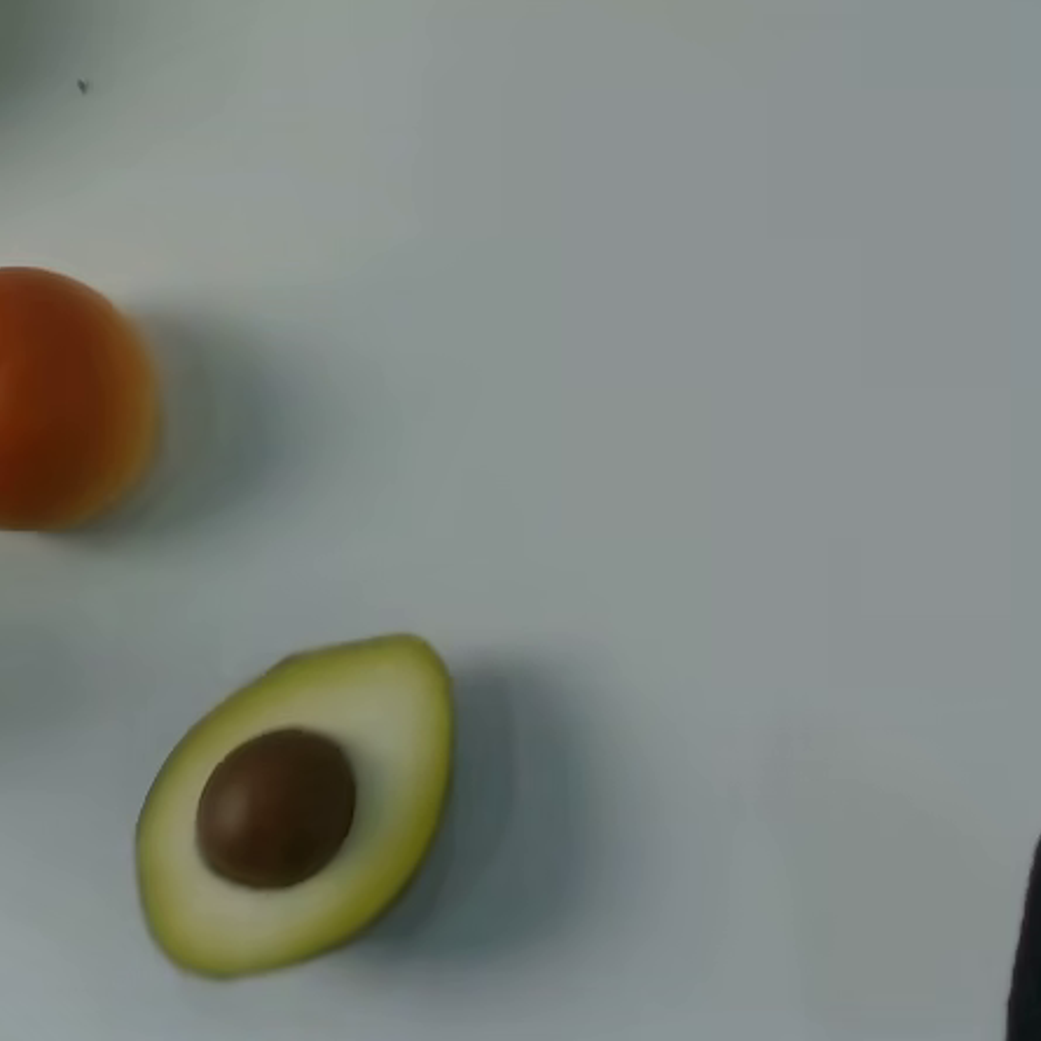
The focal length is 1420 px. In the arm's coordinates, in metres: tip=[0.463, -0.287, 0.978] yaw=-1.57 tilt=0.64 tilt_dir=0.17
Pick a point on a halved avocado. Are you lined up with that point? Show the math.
Halved avocado: at (293, 805)
Where the gripper would land if lowered straight down: (506, 843)
Offset right in the picture ≈ -0.046 m
Offset up in the picture ≈ 0.008 m
Picture right, in the arm's axes = (cos(yaw), sin(yaw)) = (cos(-1.57), sin(-1.57)) = (0.001, -1.000)
Picture up, in the arm's axes = (-sin(yaw), cos(yaw)) = (1.000, 0.001)
Move = offset right × picture right + offset up × picture up = -0.046 × (0.001, -1.000) + 0.008 × (1.000, 0.001) = (0.008, 0.046) m
Goal = tip + move = (0.463, -0.287) + (0.008, 0.046) = (0.471, -0.241) m
Length of the move = √(0.008² + 0.046²) = 0.047 m
Lined up (within 0.02 m)? 0.047 ≥ 0.02, so no
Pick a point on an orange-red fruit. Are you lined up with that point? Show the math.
Orange-red fruit: at (19, 396)
Where the gripper would land if lowered straight down: (506, 843)
Offset right in the picture ≈ -0.110 m
Offset up in the picture ≈ 0.102 m
Picture right, in the arm's axes = (cos(yaw), sin(yaw)) = (cos(-1.57), sin(-1.57)) = (0.001, -1.000)
Picture up, in the arm's axes = (-sin(yaw), cos(yaw)) = (1.000, 0.001)
Move = offset right × picture right + offset up × picture up = -0.110 × (0.001, -1.000) + 0.102 × (1.000, 0.001) = (0.102, 0.110) m
Goal = tip + move = (0.463, -0.287) + (0.102, 0.110) = (0.565, -0.177) m
Length of the move = √(0.102² + 0.110²) = 0.150 m
Lined up (within 0.02 m)? 0.150 ≥ 0.02, so no
